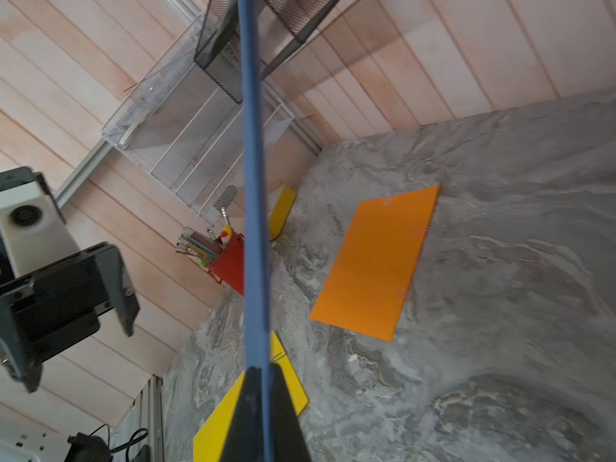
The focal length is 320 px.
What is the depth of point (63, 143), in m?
0.703
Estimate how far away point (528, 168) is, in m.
0.354
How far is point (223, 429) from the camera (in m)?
0.482
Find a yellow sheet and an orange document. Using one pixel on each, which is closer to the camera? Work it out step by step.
Yellow sheet: pixel (209, 440), depth ≈ 49.2 cm
Orange document: pixel (366, 285), depth ≈ 43.5 cm
Compare the depths: 43.5 < 49.2
Answer: orange document
